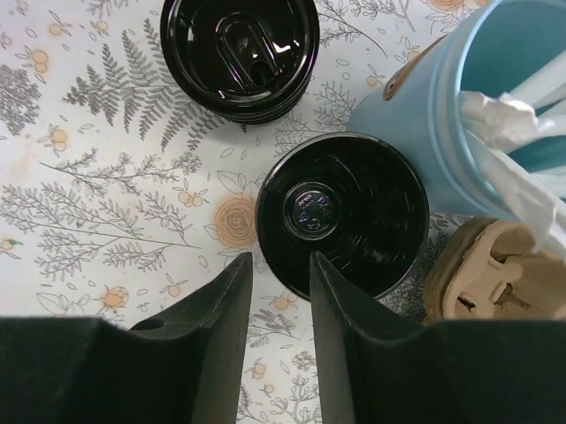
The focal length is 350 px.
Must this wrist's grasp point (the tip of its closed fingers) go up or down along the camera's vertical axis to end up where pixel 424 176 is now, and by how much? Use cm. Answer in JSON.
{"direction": "up", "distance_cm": 4.0}

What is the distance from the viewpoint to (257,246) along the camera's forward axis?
0.29 metres

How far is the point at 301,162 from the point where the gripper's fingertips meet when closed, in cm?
7.2

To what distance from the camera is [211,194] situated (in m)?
0.28

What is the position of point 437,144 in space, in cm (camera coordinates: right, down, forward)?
(7.0, -3.2, 15.6)

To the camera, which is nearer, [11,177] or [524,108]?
[524,108]

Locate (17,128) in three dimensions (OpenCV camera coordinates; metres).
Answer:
(-0.203, -0.067, 0.262)

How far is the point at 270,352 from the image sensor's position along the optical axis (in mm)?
298

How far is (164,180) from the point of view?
0.910ft

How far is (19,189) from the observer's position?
10.45 inches

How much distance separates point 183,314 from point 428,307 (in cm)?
22.8

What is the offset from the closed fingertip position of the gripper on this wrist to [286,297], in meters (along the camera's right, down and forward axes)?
(0.004, 0.050, 0.146)

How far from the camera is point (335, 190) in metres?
0.25

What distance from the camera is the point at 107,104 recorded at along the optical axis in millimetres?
268

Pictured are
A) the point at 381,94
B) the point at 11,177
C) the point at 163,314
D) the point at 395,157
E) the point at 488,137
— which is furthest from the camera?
the point at 11,177

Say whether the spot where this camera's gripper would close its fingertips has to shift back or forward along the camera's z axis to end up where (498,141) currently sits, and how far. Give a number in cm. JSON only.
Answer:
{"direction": "back", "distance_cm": 5.3}

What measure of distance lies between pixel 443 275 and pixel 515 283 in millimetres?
90

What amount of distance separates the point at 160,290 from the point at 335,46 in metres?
0.25

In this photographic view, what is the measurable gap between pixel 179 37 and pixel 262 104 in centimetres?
6.0

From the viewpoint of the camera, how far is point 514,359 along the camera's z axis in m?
0.03

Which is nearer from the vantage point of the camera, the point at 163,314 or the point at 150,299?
the point at 163,314

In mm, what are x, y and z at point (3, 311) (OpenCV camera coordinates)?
(-221, 75, 271)

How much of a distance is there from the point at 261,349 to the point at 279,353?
0.055ft

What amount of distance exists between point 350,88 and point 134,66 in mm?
173

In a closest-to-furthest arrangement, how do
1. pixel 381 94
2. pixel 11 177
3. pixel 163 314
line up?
pixel 163 314, pixel 381 94, pixel 11 177

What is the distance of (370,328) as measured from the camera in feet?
0.23

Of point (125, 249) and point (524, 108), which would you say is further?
point (125, 249)
